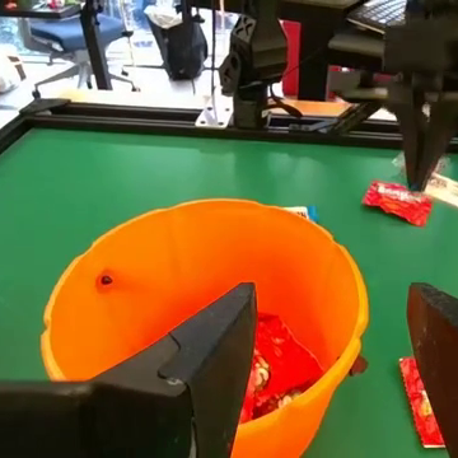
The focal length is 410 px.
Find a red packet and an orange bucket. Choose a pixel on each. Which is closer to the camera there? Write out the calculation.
Red packet: at (389, 196), depth ~ 53.6 cm
Orange bucket: at (204, 246), depth ~ 31.0 cm
Depths: 31.0 < 53.6
Closer: orange bucket
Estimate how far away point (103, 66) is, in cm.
204.8
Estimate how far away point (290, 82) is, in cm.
101.5
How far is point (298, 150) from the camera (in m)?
0.64
